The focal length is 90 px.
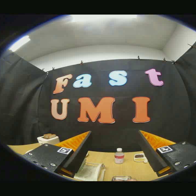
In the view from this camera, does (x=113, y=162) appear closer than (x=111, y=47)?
Yes

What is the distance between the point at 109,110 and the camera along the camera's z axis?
2.192 ft

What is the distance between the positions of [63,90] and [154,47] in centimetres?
193.6

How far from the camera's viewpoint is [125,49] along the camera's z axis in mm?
1350

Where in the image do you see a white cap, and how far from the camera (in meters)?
(119, 149), 0.391 meters

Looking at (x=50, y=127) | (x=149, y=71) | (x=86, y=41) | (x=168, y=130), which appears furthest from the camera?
(x=86, y=41)

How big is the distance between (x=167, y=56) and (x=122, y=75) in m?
1.442

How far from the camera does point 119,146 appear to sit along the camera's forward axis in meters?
0.562

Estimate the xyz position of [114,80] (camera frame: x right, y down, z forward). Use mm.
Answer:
(138, -171, 730)

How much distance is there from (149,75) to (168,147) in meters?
0.761

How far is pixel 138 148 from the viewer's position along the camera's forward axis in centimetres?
52.0

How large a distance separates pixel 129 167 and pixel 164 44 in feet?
7.481

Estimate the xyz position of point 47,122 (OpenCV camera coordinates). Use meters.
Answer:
(-0.556, 0.287, 0.812)

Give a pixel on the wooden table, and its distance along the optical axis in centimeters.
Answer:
(126, 167), 31.5 centimeters

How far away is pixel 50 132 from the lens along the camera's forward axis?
0.771m

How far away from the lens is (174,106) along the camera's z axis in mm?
524

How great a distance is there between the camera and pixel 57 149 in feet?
0.239

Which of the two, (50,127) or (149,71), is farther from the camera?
(50,127)

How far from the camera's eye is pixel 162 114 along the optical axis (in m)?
0.545
